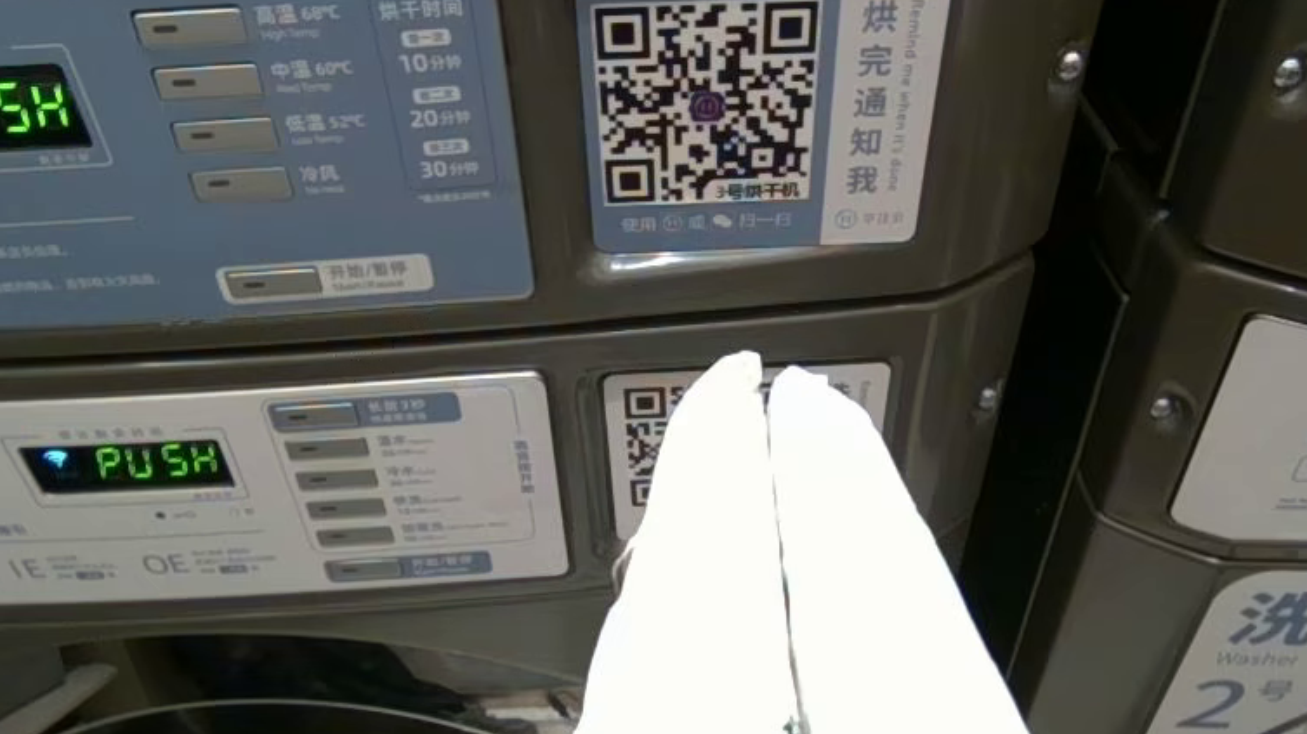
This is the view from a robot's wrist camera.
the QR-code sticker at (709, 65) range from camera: 30.9 cm
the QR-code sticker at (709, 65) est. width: 6.1 cm
